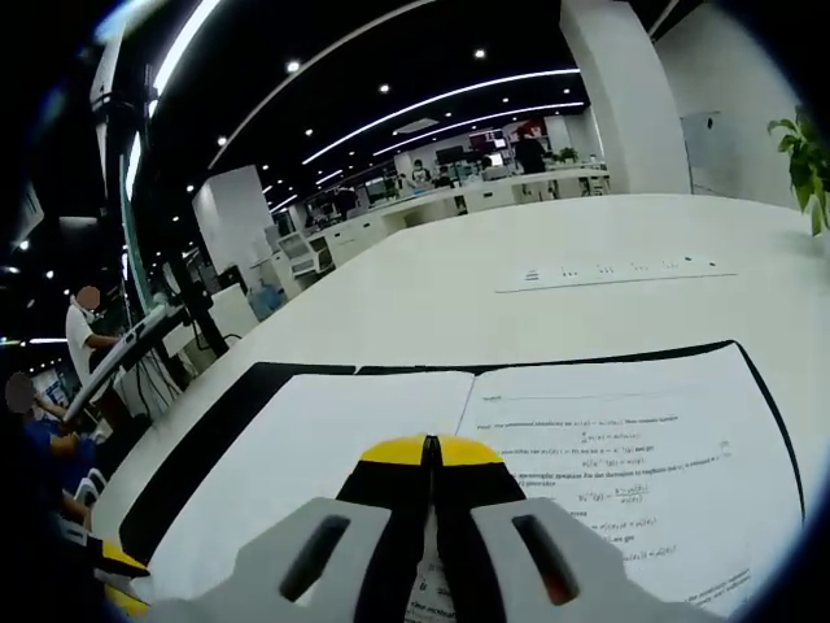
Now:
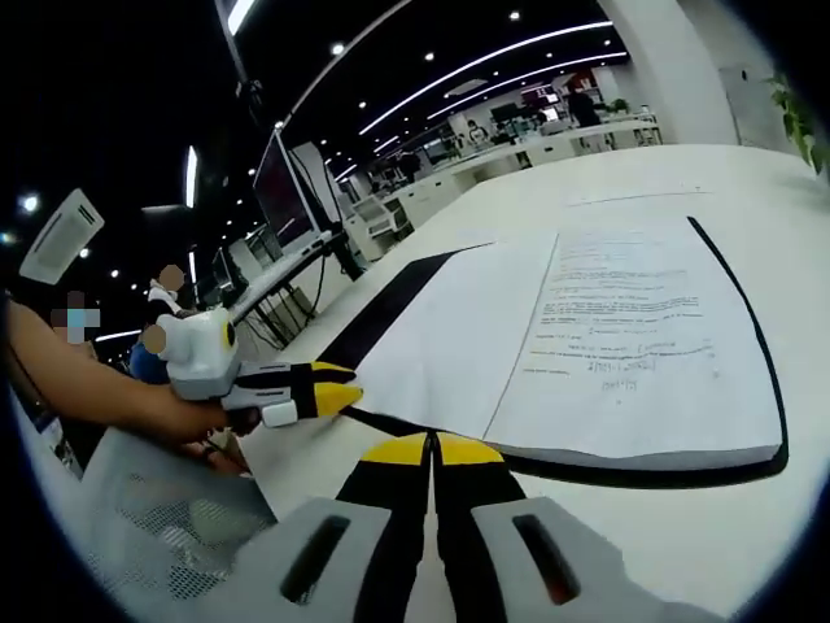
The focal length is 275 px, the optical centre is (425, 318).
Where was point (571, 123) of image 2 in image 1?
[515, 170]
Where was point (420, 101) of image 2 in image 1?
[369, 136]
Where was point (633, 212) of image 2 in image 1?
[631, 323]
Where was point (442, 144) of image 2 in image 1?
[384, 183]
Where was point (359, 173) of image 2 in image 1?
[299, 204]
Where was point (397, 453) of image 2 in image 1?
on the gripper
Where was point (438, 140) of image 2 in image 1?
[381, 179]
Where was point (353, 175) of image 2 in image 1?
[292, 206]
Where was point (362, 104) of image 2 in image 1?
[309, 131]
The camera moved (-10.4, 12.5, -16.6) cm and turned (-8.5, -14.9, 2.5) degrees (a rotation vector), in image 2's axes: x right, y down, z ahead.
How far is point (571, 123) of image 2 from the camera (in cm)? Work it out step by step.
Same point in image 1: (515, 170)
Lens distortion: too large to triangulate
Depth ≈ 301.8 cm
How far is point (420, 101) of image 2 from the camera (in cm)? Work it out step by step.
Same point in image 1: (369, 136)
Lens distortion: too large to triangulate
Depth ≈ 457.4 cm
